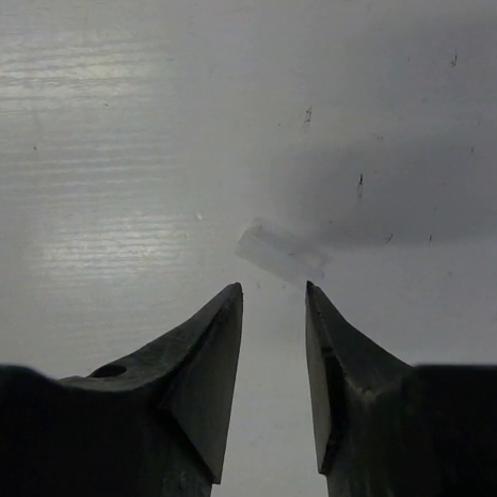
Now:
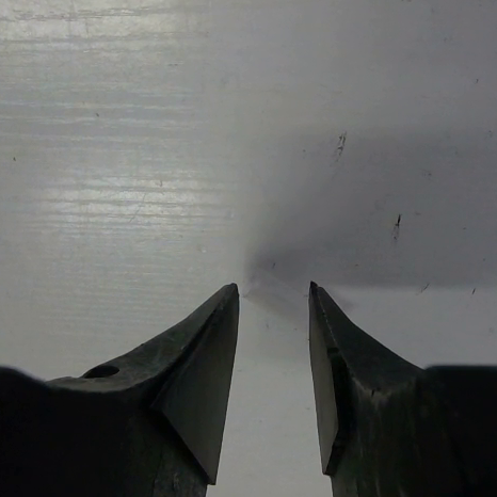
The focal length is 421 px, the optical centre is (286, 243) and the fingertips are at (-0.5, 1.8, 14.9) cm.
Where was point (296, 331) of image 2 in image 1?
[284, 289]
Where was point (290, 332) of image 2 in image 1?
[279, 290]
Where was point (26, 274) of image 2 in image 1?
[41, 255]
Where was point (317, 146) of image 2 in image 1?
[288, 120]
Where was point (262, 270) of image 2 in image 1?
[251, 232]
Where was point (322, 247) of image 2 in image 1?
[300, 208]
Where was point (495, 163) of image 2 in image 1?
[432, 125]
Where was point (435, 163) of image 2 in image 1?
[385, 128]
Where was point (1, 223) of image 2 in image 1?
[20, 208]
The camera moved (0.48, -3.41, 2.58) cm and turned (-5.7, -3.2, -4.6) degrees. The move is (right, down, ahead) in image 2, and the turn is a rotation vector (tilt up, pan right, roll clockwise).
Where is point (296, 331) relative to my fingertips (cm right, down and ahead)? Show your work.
Match in image 1: (284, 289)
Lens distortion: small
Without the rotation = (284, 289) rotated by (5.7, 3.2, 4.6) degrees = (305, 248)
Parallax in y = 248 − 331 = -83 px
Pixels from centre = 248 − 243 = 5 px
Depth = (focal length × move down − pixels from centre × move ahead) / parallax = (421 × (-3.41) − 5 × 2.58) / (-83) = (-1435.61 − 12.9) / (-83) = -1448.51 / (-83) = 17.5 cm
Right of the camera = (x − centre x) × depth / focal length = (296 − 286) × 17.5 / 421 = 0.4 cm
Down from the camera = (y − centre y) × depth / focal length = (331 − 243) × 17.5 / 421 = 3.7 cm
From the fingertips = (right, down, depth) − fingertips = (0.4, 3.7, 17.5) − (-0.5, 1.8, 14.9) = (0.9, 1.9, 2.6) cm
Between the fingers? no
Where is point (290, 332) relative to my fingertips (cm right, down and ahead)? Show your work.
Match in image 1: (279, 290)
Lens distortion: small
Without the rotation = (279, 290) rotated by (5.7, 3.2, 4.6) degrees = (300, 248)
Parallax in y = 248 − 332 = -84 px
Pixels from centre = 248 − 243 = 5 px
Depth = (focal length × move down − pixels from centre × move ahead) / parallax = (421 × (-3.41) − 5 × 2.58) / (-84) = (-1435.61 − 12.9) / (-84) = -1448.51 / (-84) = 17.2 cm
Right of the camera = (x − centre x) × depth / focal length = (290 − 286) × 17.2 / 421 = 0.2 cm
Down from the camera = (y − centre y) × depth / focal length = (332 − 243) × 17.2 / 421 = 3.6 cm
From the fingertips = (right, down, depth) − fingertips = (0.2, 3.6, 17.2) − (-0.5, 1.8, 14.9) = (0.7, 1.8, 2.3) cm
Between the fingers? no
